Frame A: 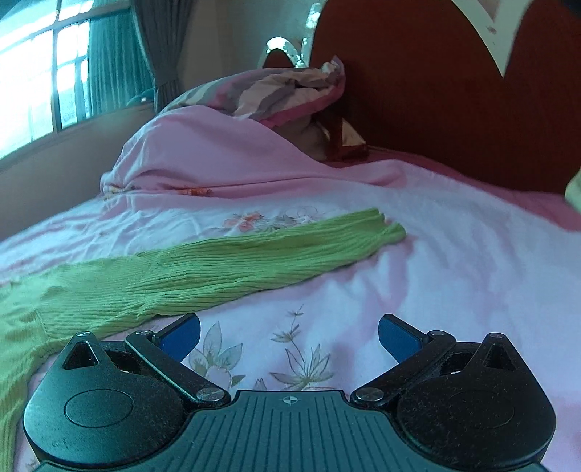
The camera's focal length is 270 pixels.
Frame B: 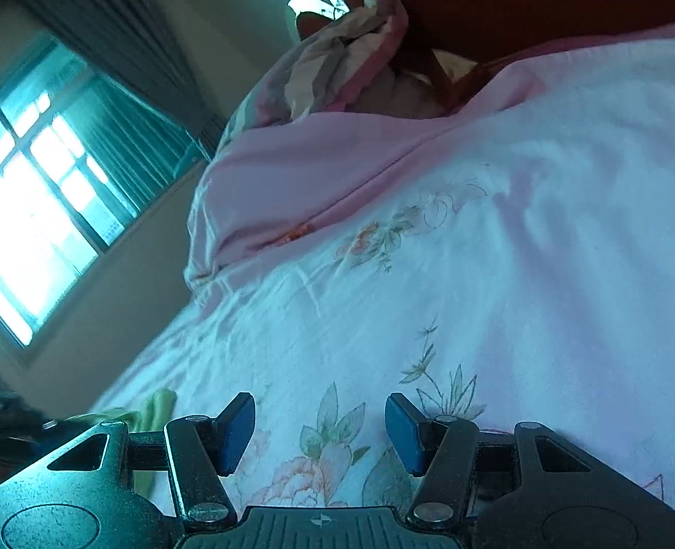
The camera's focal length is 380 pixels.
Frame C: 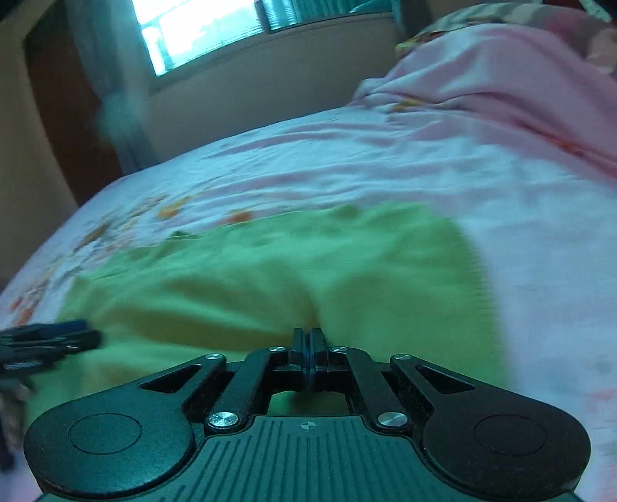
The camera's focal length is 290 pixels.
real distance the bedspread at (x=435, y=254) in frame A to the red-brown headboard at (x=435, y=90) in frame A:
16.6 inches
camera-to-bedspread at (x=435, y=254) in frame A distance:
9.2 inches
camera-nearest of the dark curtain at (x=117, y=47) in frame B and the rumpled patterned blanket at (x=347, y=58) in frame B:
The rumpled patterned blanket
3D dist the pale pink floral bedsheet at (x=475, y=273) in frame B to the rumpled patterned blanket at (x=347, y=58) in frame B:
20.8 inches
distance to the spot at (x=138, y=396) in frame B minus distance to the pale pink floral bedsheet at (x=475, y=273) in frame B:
13.7 inches
